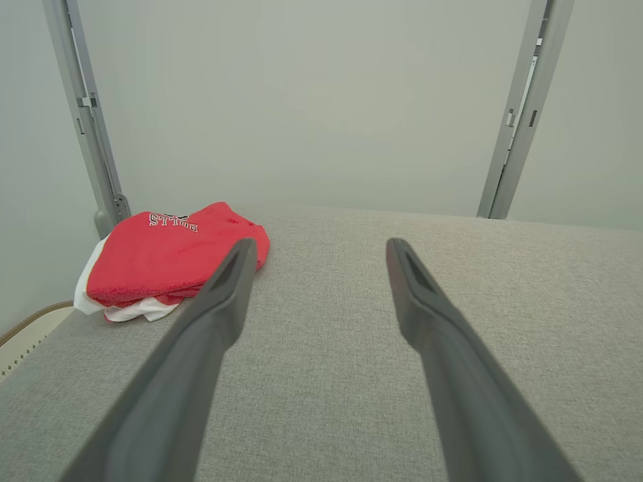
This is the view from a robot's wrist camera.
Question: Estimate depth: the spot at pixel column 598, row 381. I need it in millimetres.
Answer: 262 mm

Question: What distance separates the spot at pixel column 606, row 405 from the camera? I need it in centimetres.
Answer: 24.6 cm

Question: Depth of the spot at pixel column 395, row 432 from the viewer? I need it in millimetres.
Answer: 230 mm

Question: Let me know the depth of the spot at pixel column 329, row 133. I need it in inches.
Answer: 30.3 in

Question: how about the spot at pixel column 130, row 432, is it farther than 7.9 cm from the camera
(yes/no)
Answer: No

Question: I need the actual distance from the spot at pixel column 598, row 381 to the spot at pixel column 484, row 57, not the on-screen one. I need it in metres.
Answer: 0.646 m

